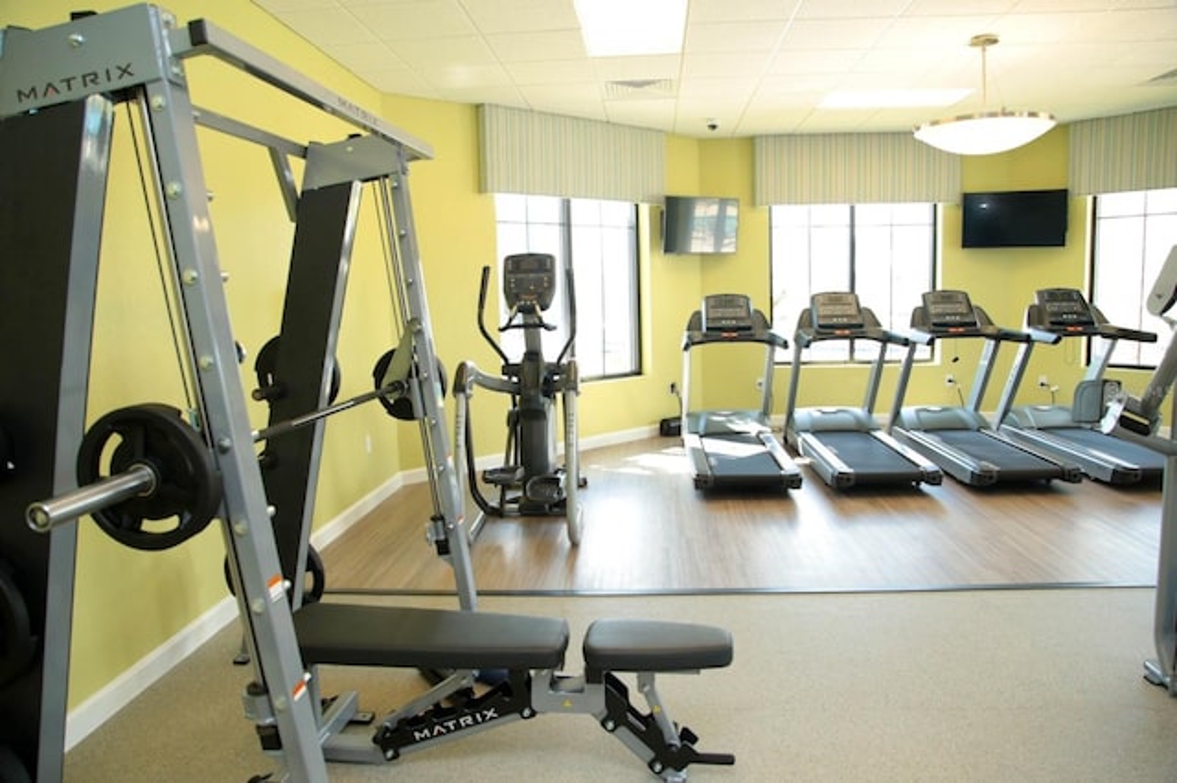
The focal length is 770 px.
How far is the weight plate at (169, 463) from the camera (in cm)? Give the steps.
Endpoints: (149, 403), (149, 551)
Physical size ≈ 27.4 cm
Apparent size = 551 − 403 = 148 px
Depth = focal length × physical size / apparent size = 770 × 27.4 / 148 = 142.6 cm
